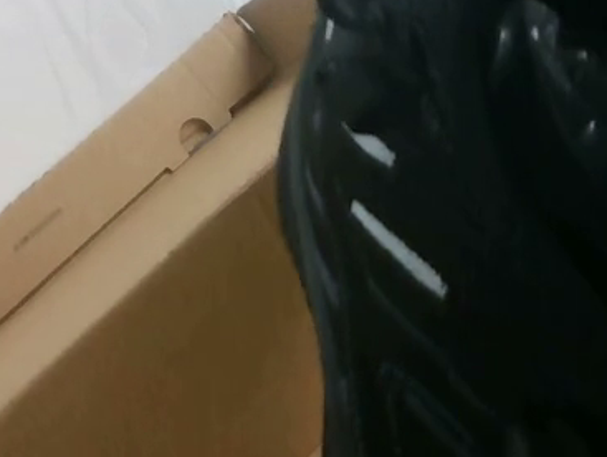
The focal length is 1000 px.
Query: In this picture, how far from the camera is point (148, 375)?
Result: Around 13.6 inches.
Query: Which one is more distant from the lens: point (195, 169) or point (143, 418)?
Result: Point (195, 169) is the farther one.
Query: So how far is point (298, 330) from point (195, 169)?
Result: Just about 4.9 inches.
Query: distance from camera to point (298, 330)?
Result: The depth is 15.3 inches.
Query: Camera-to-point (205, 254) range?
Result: It's 13.7 inches away.
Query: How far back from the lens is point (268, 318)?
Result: Roughly 14.8 inches from the viewpoint.
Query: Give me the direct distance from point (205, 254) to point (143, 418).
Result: It comes to 2.4 inches.
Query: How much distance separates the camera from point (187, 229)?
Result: The depth is 14.0 inches.
